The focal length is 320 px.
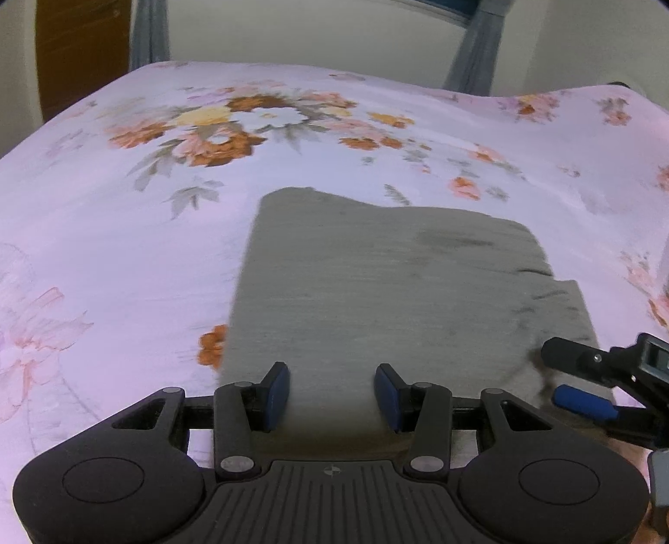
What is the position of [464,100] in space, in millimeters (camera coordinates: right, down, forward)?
(465, -627, 984)

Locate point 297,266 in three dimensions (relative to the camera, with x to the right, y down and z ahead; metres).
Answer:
(-0.024, -0.003, 0.206)

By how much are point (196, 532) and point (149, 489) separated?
0.050ft

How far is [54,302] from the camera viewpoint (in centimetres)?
19.2

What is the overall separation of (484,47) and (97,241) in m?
2.00

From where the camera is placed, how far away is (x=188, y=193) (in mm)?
319

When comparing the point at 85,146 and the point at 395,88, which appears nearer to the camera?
the point at 85,146

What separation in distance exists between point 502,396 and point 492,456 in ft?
0.11

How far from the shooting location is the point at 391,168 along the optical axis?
1.395ft

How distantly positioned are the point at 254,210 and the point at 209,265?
0.278 feet

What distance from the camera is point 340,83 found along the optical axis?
81.4 cm

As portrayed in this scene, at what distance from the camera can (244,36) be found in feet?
4.51

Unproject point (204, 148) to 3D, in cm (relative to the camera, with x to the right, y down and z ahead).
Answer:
(-17.8, -17.2, 39.6)

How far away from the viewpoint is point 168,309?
211 mm

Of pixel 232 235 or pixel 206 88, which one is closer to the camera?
pixel 232 235

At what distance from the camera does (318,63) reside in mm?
1533

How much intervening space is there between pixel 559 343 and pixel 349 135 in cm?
43.3

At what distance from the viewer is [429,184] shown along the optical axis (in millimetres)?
417

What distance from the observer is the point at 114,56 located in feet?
4.12

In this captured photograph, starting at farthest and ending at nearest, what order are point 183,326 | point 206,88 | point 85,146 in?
1. point 206,88
2. point 85,146
3. point 183,326

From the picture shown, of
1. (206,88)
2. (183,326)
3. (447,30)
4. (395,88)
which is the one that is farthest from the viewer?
(447,30)

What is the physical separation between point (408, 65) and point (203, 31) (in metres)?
1.18

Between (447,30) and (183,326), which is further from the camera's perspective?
(447,30)
